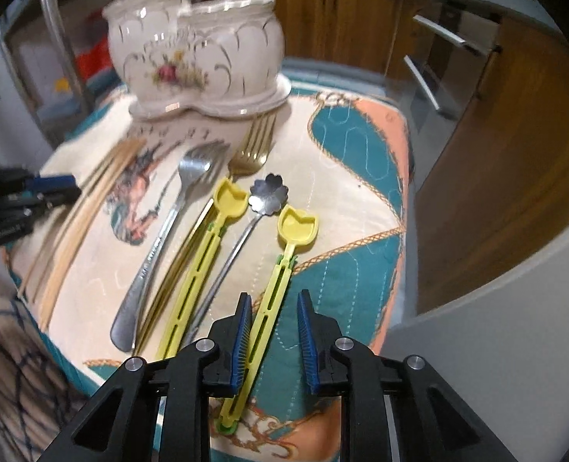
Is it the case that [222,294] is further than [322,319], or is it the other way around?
[222,294]

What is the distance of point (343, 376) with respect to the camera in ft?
0.211

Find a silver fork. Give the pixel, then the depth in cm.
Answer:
(167, 225), 15.4 cm

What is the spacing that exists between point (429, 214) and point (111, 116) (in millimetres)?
761

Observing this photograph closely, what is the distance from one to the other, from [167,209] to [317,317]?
0.135 m

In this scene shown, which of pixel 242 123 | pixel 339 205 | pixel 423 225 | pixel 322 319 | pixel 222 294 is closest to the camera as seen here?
pixel 322 319

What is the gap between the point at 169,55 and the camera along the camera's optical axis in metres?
0.149

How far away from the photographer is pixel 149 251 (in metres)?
0.145

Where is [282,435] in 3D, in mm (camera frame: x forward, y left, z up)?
(94, 0, -111)

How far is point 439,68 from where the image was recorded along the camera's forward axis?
1.658 feet

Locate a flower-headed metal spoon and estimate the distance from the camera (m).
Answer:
(268, 196), 0.165 m

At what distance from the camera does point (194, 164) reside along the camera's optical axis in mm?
173

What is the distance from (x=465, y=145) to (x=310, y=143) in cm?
47.3

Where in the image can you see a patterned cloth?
[16,365]

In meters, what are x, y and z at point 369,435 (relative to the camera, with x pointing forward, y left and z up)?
(0.040, -0.022, -0.051)

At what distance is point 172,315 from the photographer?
12.1 cm

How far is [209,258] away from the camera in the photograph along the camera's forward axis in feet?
0.453

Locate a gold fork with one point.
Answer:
(252, 148)

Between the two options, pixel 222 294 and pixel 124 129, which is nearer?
pixel 222 294

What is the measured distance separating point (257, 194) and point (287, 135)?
79mm

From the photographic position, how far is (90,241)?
0.487 feet
